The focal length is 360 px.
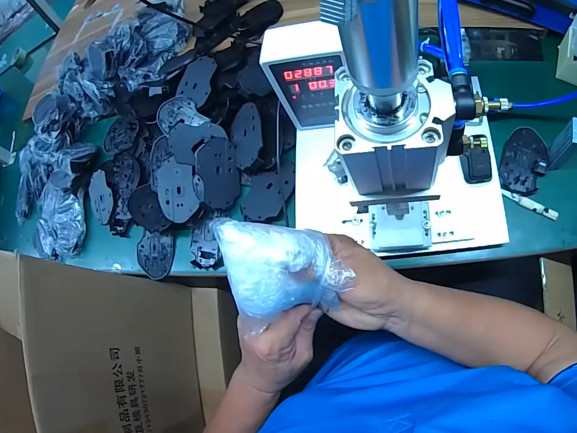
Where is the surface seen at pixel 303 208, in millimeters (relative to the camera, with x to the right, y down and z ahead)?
(22, -13, 537)

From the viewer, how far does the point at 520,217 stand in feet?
1.461

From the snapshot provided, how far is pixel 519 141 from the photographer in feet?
1.535

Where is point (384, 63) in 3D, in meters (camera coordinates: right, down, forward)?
(0.040, -0.068, 0.144)

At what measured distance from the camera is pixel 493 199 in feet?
1.453

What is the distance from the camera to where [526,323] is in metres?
0.326

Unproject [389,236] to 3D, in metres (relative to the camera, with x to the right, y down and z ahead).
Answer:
(0.131, 0.027, 0.457)

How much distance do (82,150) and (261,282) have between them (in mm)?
682

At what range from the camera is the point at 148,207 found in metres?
0.621

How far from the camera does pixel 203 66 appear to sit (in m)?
0.622

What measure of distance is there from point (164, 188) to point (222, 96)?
19.4 centimetres

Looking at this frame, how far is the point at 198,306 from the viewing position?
28.66 inches

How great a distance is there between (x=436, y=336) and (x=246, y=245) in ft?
0.711

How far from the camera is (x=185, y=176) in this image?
59.7cm

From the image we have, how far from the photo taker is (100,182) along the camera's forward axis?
700 millimetres
